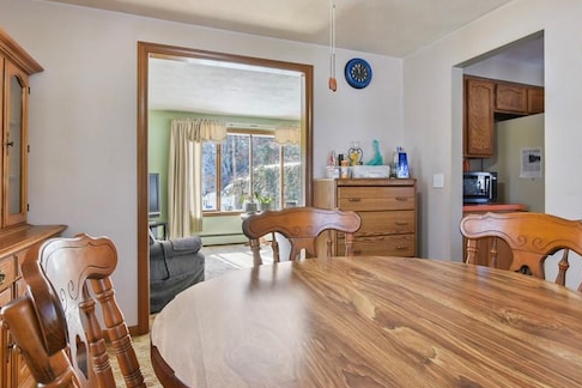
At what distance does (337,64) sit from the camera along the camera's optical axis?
3.26 metres

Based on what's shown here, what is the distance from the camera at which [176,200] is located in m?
6.75

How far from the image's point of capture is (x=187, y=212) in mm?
6779

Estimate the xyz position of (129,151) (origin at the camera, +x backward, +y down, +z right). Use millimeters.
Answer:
(-2797, -315, -1160)

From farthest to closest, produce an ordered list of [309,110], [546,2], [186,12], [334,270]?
[309,110] > [186,12] > [546,2] > [334,270]

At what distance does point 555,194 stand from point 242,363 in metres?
2.22

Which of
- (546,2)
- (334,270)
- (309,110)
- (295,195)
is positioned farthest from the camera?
(295,195)

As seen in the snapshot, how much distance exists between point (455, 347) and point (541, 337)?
201 mm

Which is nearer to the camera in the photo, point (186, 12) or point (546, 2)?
point (546, 2)

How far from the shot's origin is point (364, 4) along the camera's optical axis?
2.40 meters

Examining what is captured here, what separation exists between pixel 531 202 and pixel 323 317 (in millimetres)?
3236

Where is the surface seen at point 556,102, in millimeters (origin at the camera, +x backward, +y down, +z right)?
(-2064, -557, 1613)

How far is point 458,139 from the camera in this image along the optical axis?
2898mm

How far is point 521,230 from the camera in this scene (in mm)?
1363

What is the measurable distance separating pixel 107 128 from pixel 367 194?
6.48ft

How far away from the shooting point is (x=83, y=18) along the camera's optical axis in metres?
2.67

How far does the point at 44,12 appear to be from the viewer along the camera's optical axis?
8.56ft

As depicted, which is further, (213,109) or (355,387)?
(213,109)

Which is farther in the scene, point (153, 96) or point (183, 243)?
point (153, 96)

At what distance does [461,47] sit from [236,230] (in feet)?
17.5

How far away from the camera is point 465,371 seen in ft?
2.00

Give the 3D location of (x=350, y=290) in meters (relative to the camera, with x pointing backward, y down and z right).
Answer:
(-1.11, 0.29, 0.18)

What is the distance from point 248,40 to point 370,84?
46.5 inches
